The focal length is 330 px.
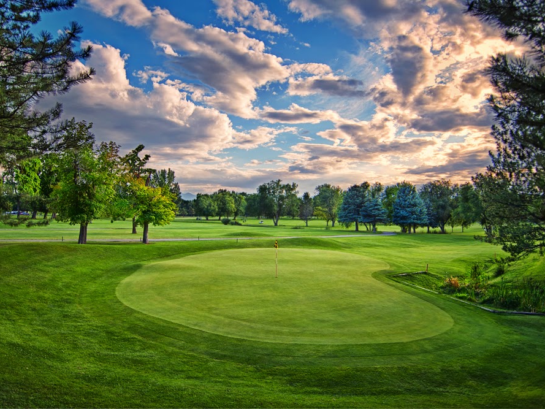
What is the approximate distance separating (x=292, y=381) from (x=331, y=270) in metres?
11.8

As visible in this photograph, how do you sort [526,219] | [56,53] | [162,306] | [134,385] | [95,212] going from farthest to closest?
[95,212] > [526,219] > [162,306] > [56,53] > [134,385]

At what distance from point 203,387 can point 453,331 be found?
7.36 meters

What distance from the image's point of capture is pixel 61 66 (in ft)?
26.8

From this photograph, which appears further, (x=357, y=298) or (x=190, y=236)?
(x=190, y=236)

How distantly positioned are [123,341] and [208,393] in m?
3.35

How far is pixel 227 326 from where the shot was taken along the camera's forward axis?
894 cm

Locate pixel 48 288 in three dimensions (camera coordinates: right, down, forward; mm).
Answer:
(-8806, 3306, 12699)

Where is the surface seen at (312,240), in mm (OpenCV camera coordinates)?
(4436, 3991, 36199)

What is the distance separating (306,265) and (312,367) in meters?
12.4

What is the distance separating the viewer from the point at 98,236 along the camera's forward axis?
126 feet

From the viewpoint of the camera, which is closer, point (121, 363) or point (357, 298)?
point (121, 363)

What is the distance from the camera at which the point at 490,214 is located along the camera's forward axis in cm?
1919

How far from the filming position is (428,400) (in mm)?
6028

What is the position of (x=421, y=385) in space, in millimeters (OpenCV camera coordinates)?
(2935, 3569, 6530)

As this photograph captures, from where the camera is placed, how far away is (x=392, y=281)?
1642 centimetres

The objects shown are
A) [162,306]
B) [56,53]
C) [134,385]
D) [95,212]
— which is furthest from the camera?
[95,212]

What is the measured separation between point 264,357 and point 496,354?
5.73 metres

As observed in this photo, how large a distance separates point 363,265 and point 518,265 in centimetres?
1108

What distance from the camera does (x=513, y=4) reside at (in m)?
6.47

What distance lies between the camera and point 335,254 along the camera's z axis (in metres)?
25.0

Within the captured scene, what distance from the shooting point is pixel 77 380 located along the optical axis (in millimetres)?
5988

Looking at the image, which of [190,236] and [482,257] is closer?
[482,257]
